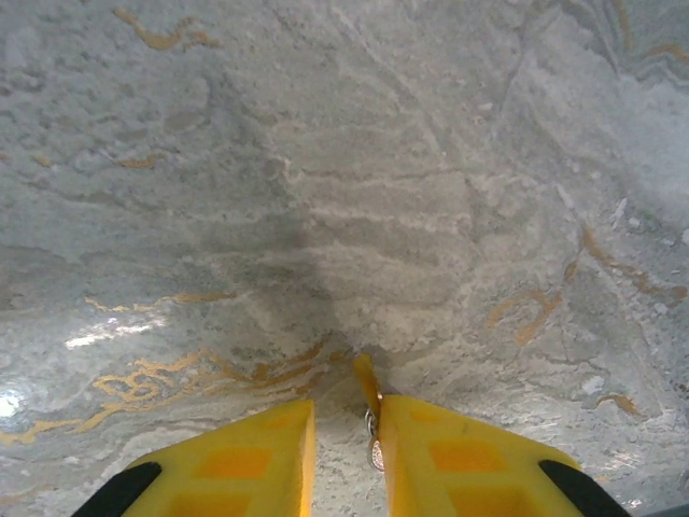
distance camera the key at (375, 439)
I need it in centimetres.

Somewhere near 10.2 cm.

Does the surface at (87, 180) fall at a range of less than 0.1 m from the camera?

yes

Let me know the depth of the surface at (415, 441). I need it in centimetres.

7.0 cm, roughly.

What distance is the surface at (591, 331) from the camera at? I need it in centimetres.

Looks like 9.9 cm.

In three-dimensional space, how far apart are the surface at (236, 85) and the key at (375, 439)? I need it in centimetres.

Roughly 8.4 cm.

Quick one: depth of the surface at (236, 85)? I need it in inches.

Its depth is about 2.8 in.

